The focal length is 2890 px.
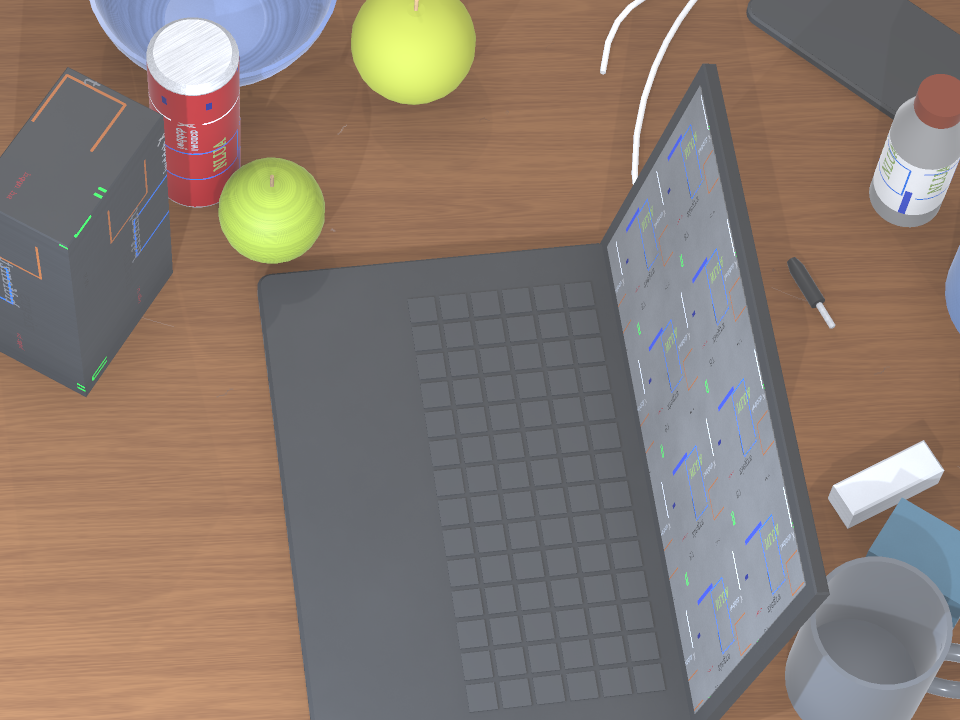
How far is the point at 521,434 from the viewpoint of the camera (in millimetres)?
1690

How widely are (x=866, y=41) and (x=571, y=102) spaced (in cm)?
19.4

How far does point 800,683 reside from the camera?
1609 millimetres

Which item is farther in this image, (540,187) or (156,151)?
(540,187)

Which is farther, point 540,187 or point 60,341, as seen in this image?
point 540,187

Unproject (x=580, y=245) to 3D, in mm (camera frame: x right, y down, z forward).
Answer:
(61, -69, 1753)

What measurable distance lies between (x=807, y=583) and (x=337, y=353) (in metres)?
0.372

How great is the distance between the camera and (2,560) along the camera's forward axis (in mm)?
1646

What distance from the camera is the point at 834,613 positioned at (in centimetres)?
164.6

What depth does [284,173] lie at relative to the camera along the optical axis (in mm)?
1709

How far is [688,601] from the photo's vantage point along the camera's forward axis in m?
1.616

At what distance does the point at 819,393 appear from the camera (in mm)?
1729

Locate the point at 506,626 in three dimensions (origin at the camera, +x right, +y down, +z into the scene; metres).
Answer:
(0.015, 0.150, 1.633)

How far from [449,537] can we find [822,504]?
8.75 inches

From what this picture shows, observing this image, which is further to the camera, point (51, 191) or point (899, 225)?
point (899, 225)

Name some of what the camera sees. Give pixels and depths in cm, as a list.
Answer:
- laptop [547,464]: 168.1 cm
- block [885,484]: 168.0 cm

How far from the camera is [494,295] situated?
173.1 centimetres

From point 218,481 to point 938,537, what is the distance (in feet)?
1.359
